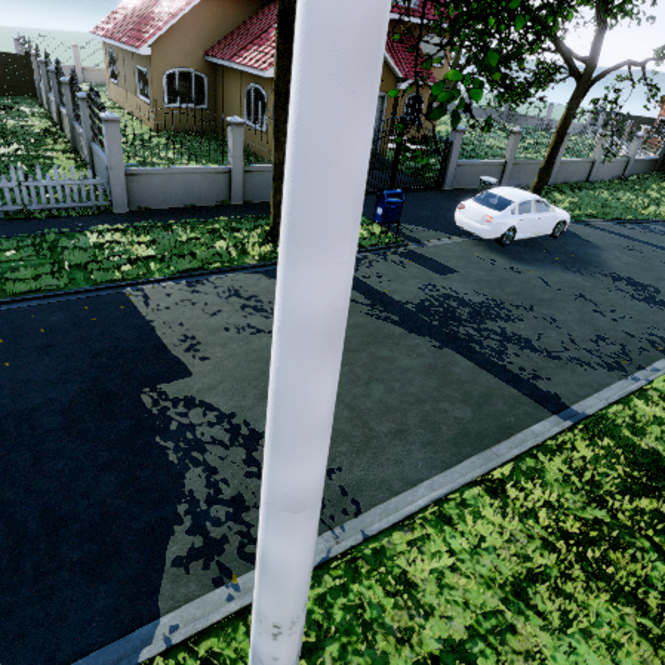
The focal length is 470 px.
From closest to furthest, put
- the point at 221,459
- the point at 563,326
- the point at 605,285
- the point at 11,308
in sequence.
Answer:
1. the point at 221,459
2. the point at 11,308
3. the point at 563,326
4. the point at 605,285

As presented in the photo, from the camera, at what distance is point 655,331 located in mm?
10832

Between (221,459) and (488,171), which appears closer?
(221,459)

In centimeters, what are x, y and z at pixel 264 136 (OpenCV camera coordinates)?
(-277, -803, 1918)

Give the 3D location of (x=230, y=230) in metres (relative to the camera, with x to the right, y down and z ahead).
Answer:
(-2.69, -2.73, 12.53)

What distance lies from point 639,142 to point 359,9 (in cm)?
3182

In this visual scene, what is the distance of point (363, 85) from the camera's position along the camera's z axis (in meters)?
1.14

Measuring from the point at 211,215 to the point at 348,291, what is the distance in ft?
42.5

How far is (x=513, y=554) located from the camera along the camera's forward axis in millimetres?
5464

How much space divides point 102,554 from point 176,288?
19.6 ft

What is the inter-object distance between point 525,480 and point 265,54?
1783 centimetres

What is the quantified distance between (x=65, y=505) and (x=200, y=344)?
3439 millimetres

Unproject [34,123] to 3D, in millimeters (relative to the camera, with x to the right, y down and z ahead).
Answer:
(-12579, -8876, 20057)

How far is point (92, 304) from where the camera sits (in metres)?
9.06

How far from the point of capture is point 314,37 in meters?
1.08

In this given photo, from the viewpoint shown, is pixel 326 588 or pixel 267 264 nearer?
pixel 326 588

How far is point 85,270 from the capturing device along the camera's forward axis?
10.1 metres

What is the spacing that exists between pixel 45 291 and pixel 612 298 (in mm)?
13162

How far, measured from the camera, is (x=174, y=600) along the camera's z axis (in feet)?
15.5

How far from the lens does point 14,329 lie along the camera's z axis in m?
8.10

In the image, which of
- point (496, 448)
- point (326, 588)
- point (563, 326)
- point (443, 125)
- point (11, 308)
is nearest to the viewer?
point (326, 588)

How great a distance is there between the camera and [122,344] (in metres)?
8.08

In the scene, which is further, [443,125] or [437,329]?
[443,125]
